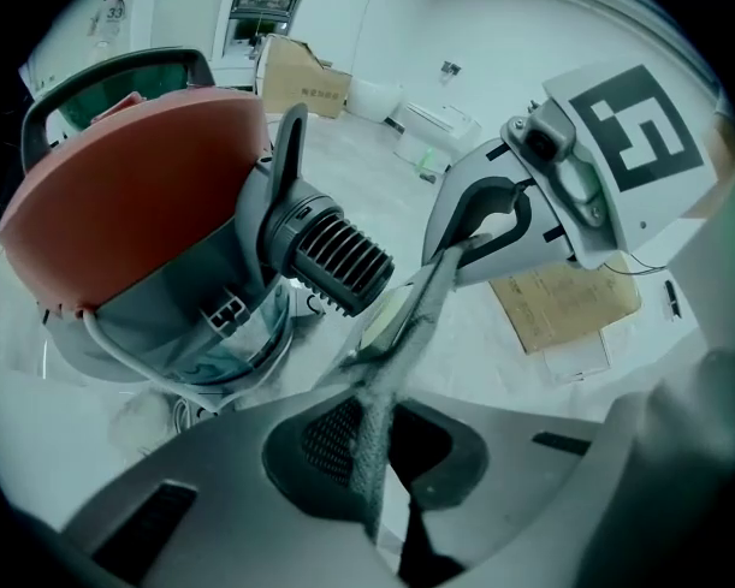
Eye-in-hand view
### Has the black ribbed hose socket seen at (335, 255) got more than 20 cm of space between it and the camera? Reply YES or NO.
NO

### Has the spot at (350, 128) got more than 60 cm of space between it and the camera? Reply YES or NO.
YES

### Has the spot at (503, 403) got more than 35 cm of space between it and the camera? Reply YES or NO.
YES

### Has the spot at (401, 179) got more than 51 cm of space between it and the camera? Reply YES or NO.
YES

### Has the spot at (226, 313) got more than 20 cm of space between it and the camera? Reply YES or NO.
NO

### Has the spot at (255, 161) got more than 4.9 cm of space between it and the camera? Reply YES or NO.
YES

